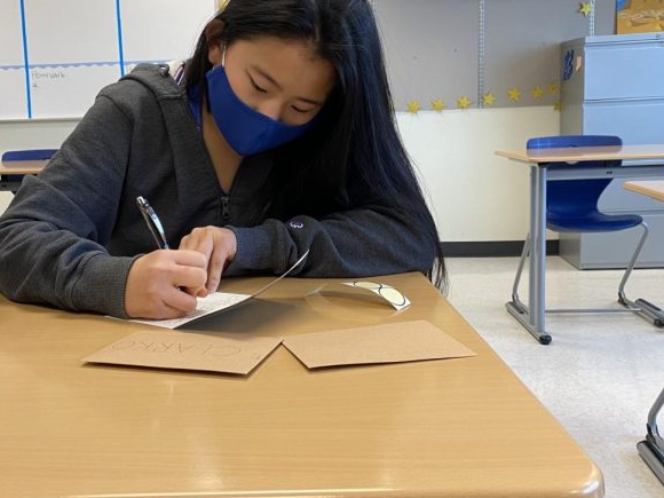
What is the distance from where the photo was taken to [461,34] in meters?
4.23

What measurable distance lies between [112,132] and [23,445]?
61 cm

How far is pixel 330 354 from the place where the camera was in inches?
26.7

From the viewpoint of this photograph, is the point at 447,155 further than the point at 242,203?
Yes

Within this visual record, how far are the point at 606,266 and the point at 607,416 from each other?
2.05 metres

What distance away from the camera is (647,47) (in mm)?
3930

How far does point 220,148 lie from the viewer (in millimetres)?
1077

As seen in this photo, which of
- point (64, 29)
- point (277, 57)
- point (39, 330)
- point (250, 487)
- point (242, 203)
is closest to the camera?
point (250, 487)

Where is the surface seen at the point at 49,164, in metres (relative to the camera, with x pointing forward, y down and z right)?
(0.98, -0.12, -0.39)

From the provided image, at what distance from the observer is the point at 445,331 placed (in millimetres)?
765

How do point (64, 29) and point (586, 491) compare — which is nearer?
point (586, 491)

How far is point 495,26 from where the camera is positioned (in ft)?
13.9

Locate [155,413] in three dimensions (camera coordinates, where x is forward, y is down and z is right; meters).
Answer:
(0.54, 0.12, -0.13)

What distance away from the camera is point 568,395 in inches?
92.5

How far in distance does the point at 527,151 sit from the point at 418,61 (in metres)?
1.26

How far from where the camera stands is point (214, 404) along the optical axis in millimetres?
565

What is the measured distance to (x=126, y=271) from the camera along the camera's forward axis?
80 centimetres

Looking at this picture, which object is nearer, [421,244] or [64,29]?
[421,244]

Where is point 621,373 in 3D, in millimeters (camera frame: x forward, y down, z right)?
(2534, 412, 950)

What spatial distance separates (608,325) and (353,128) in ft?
7.83

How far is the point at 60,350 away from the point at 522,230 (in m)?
4.01

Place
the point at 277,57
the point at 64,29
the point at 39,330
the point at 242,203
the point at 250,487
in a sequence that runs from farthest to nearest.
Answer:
the point at 64,29, the point at 242,203, the point at 277,57, the point at 39,330, the point at 250,487

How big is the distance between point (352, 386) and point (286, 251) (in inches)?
15.2
